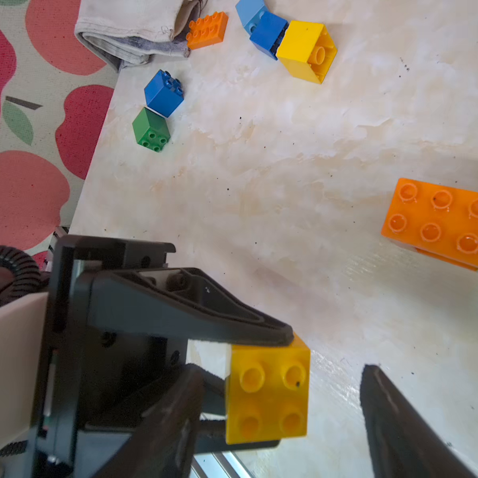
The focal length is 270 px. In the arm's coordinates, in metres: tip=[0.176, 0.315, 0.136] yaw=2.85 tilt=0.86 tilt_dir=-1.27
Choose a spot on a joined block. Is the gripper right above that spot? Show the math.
Joined block: at (267, 382)
Going straight down, the gripper lands at: (291, 377)
Error right in the image ≈ -0.008 m
Error up in the image ≈ -0.001 m
Image right, in the arm's axes = (cos(yaw), sin(yaw)) = (cos(2.85), sin(2.85)) = (-0.958, 0.287)
Image up, in the arm's axes = (-sin(yaw), cos(yaw)) = (-0.287, -0.958)
Move = error right × image right + error up × image up = -0.008 × (-0.958, 0.287) + (-0.001) × (-0.287, -0.958) = (0.008, -0.001) m
Goal = tip + move = (0.176, 0.315) + (0.008, -0.001) = (0.184, 0.314) m
Distance to move = √(0.008² + (-0.001)²) = 0.008 m
Lined up (within 0.02 m)? 0.008 < 0.02, so yes
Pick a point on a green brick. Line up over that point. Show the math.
Green brick: at (150, 128)
Going straight down, the gripper lands at: (291, 377)
Error right in the image ≈ -0.264 m
Error up in the image ≈ 0.229 m
Image right, in the arm's axes = (cos(yaw), sin(yaw)) = (cos(2.85), sin(2.85)) = (-0.958, 0.287)
Image up, in the arm's axes = (-sin(yaw), cos(yaw)) = (-0.287, -0.958)
Move = error right × image right + error up × image up = -0.264 × (-0.958, 0.287) + 0.229 × (-0.287, -0.958) = (0.187, -0.295) m
Goal = tip + move = (0.176, 0.315) + (0.187, -0.295) = (0.363, 0.020) m
Distance to move = √(0.187² + (-0.295)²) = 0.349 m
Already lined up (within 0.02 m)? 0.349 ≥ 0.02, so no
